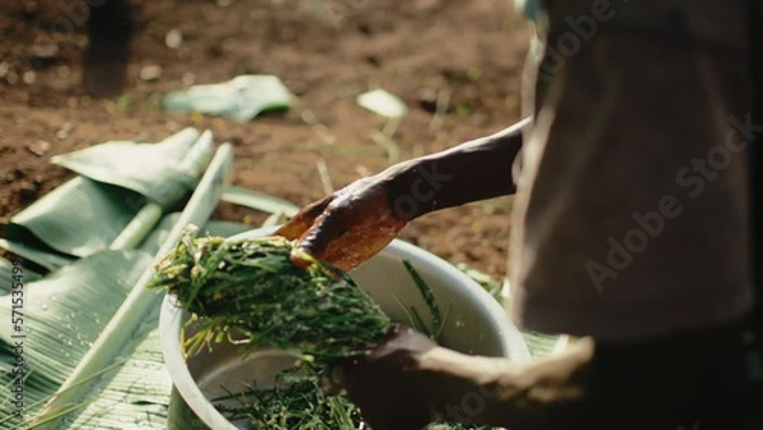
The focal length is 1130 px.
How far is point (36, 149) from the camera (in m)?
3.824
